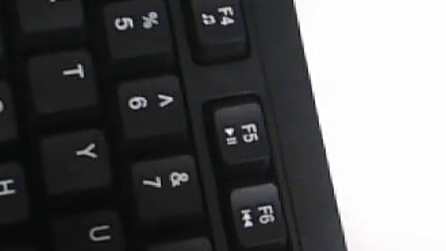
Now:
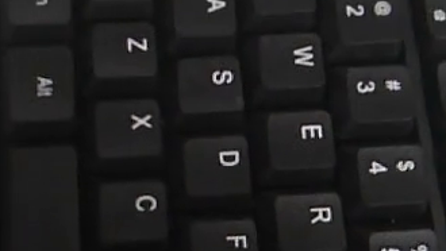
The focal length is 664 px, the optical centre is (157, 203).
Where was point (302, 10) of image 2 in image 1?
out of view
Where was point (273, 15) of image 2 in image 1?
out of view
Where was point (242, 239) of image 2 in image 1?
out of view
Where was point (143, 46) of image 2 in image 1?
out of view
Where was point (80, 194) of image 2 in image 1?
out of view
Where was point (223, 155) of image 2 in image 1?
out of view
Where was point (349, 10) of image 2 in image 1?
out of view
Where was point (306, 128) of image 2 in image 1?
out of view
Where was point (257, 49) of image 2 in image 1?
out of view
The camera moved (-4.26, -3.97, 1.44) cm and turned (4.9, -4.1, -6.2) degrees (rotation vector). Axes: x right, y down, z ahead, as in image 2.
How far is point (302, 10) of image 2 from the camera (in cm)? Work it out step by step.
Match in image 1: out of view, so can't triangulate
Estimated depth ≈ 15.8 cm
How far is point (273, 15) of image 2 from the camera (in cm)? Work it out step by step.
Match in image 1: out of view, so can't triangulate
Estimated depth ≈ 15.8 cm
